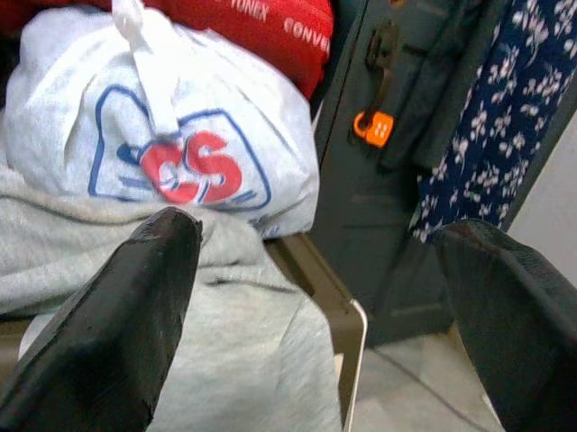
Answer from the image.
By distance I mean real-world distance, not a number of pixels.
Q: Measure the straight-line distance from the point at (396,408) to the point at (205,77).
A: roughly 106.6 cm
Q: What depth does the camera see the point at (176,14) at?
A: roughly 35.9 cm
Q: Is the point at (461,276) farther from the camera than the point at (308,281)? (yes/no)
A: no
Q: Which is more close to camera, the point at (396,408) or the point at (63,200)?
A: the point at (63,200)
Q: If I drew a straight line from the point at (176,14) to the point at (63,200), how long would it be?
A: roughly 22.8 cm
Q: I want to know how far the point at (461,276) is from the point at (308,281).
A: roughly 27.3 cm
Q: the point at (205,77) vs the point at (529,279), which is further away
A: the point at (205,77)
